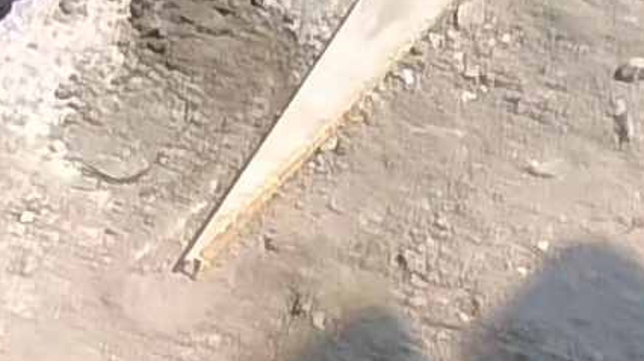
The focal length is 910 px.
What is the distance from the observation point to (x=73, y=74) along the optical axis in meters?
0.596

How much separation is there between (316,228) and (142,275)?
0.104 meters

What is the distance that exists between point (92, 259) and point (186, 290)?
0.202ft

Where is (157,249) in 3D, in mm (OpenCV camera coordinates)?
(-96, 41, 534)

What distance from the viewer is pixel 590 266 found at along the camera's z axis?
52.2 cm

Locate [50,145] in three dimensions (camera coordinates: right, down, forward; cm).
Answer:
(-17.1, -2.2, 57.3)

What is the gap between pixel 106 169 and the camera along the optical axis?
560mm

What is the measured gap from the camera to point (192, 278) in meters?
0.522

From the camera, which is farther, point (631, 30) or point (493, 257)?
point (631, 30)

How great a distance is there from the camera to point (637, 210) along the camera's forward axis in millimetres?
537

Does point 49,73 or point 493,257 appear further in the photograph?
point 49,73

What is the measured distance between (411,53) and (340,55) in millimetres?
49

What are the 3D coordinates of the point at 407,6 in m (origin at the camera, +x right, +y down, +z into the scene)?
(0.056, -0.113, 0.589)

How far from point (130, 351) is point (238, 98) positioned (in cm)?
17.1

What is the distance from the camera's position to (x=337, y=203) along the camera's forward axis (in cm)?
54.4

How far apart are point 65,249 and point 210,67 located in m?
0.145

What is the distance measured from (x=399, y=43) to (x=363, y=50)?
2.5 centimetres

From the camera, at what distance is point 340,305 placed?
19.34 inches

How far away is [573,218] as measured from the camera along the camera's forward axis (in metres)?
0.536

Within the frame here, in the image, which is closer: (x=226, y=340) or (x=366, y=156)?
(x=226, y=340)

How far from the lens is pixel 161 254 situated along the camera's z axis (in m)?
0.532
